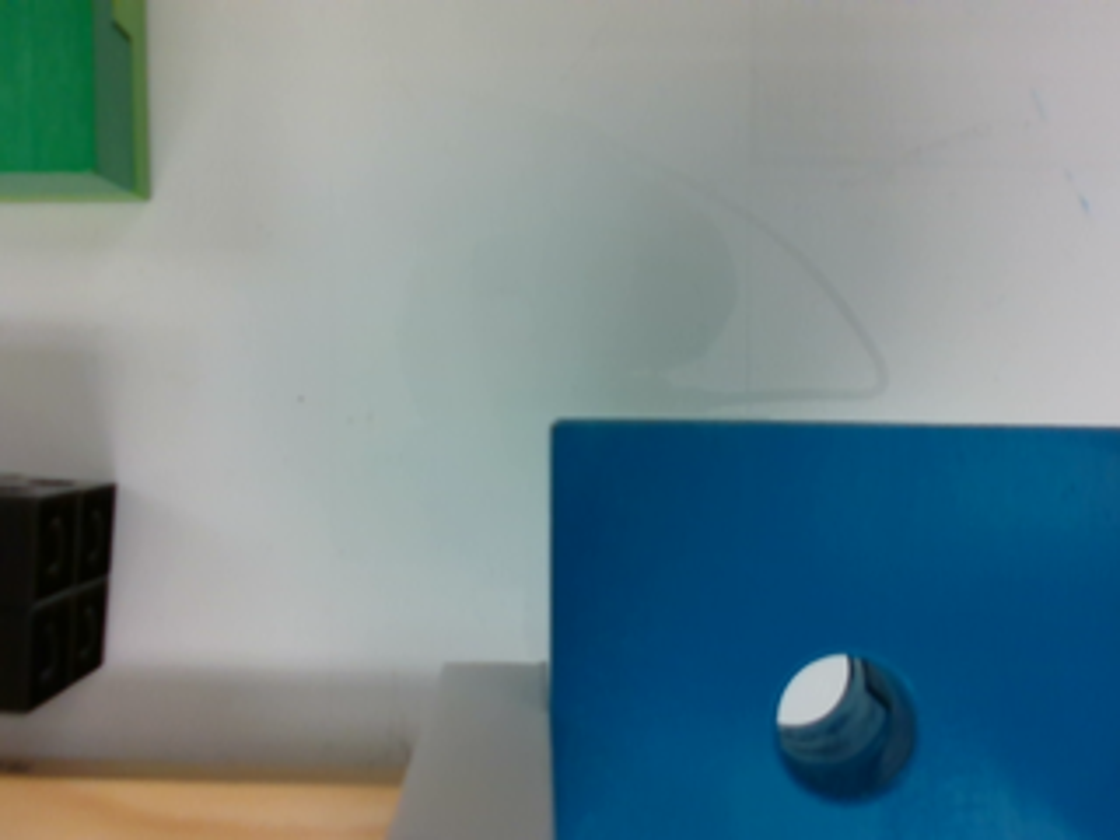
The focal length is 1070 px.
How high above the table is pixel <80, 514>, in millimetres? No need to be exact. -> ~18 mm
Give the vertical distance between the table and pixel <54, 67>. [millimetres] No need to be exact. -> ~29 mm
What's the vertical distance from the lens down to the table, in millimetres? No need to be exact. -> ~228 mm
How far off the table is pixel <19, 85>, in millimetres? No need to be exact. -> ~29 mm
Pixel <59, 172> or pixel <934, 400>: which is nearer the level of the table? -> pixel <934, 400>
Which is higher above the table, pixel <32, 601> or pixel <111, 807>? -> pixel <32, 601>
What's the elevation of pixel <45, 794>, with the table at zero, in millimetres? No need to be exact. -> ~16 mm
